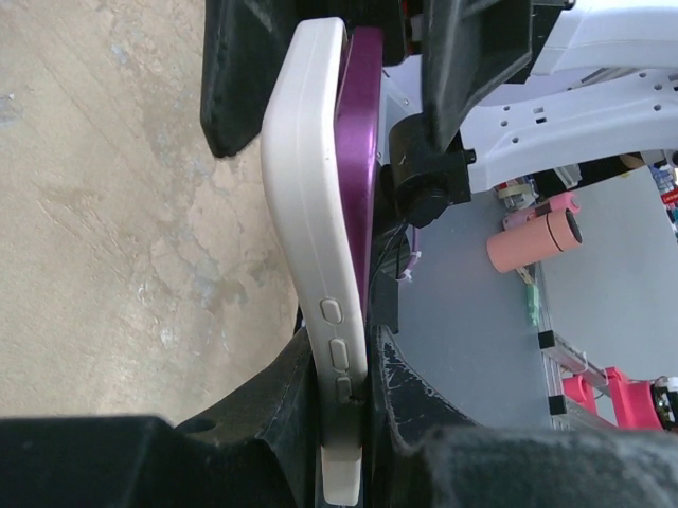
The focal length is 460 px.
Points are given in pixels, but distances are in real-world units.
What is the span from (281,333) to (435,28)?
1.015 feet

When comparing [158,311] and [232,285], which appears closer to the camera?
[158,311]

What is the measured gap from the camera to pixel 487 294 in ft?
2.229

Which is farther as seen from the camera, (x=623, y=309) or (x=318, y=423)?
(x=623, y=309)

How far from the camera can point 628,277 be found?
7.501ft

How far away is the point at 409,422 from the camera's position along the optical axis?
72mm

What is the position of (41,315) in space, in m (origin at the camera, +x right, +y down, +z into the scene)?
(-0.165, 0.035, 0.263)

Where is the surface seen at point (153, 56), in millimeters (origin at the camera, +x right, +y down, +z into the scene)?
(-151, -161, 383)

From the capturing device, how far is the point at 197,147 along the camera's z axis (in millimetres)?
384

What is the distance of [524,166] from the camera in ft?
1.245

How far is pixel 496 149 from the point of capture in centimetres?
37.1

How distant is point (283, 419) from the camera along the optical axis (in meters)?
0.075

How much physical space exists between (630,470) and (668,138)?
407 mm

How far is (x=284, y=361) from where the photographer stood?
10.9 cm

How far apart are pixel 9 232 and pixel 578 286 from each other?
265.4 cm

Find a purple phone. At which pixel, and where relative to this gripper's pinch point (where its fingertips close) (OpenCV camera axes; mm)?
[360,127], offset (1, -51, -60)

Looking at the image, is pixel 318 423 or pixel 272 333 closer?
pixel 318 423

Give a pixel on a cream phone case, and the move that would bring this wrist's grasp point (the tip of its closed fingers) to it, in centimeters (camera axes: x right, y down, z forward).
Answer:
[302,213], offset (-0.9, -3.3, -7.4)

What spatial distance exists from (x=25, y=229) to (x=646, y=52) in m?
0.393
